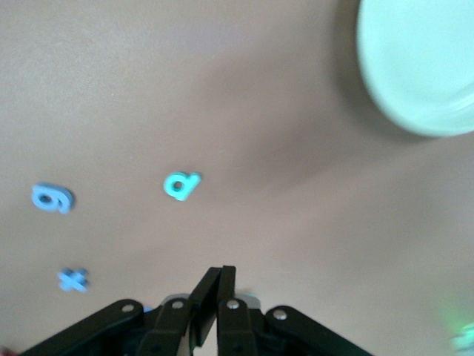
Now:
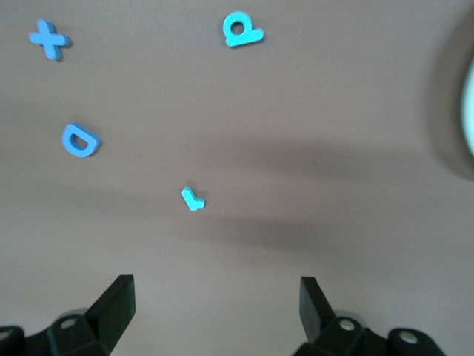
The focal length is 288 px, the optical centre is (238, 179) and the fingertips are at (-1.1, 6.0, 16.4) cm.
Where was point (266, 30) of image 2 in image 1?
[198, 170]
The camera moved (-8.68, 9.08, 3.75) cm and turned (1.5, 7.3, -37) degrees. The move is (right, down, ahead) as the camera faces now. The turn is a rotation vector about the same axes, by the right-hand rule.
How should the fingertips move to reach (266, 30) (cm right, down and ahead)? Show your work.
In image 1: (198, 170)
Lens distortion: small
Corrected for the turn = (198, 170) rotated by (-1.5, -7.3, 37) degrees = (174, 143)
Shift in y = 143 - 30 = 113 px
Pixels from centre = 143 - 179 = -36 px
Depth = (focal length * move down - pixels from centre * move ahead) / shift = (288 * 9.08 - (-36) * 3.75) / 113 = (2615.04 - (-135)) / 113 = 2750.04 / 113 = 24.3 cm
Right of the camera ≈ 2.3 cm
Down from the camera ≈ -12.7 cm
From the fingertips = (right, down, depth) - fingertips = (2.3, -12.7, 24.3) - (-1.1, 6.0, 16.4) = (3.4, -18.7, 7.9) cm
Between the fingers? no
